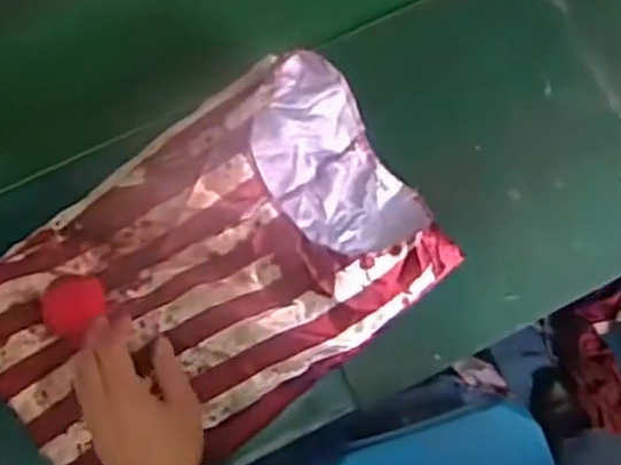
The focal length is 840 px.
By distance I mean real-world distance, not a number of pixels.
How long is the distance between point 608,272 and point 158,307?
1.483 ft

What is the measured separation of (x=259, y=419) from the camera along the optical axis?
753 mm

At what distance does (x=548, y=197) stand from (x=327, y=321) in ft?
0.937

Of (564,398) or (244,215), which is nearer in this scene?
(244,215)

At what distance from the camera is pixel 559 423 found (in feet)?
4.866

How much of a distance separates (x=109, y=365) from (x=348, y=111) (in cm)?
31.6

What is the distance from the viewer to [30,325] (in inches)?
29.43

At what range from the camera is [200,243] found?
29.93 inches

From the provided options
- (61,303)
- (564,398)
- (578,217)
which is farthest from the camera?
(564,398)

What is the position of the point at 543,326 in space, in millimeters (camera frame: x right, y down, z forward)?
(419, 169, 1510)

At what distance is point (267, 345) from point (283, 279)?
0.064m

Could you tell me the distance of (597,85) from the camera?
879 millimetres

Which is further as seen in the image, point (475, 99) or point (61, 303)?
point (475, 99)

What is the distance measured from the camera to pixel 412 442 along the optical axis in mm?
1050

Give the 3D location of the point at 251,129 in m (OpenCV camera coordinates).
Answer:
(-0.054, -0.093, 0.755)

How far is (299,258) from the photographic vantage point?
76.9 cm

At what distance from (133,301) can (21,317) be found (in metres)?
0.100

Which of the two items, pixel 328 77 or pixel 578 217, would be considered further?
pixel 578 217

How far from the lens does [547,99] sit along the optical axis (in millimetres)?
881

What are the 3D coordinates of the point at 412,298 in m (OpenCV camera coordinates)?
(0.095, 0.062, 0.786)

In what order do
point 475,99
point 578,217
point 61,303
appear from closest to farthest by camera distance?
1. point 61,303
2. point 578,217
3. point 475,99

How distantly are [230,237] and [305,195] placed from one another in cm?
8.4

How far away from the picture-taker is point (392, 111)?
101.8 centimetres
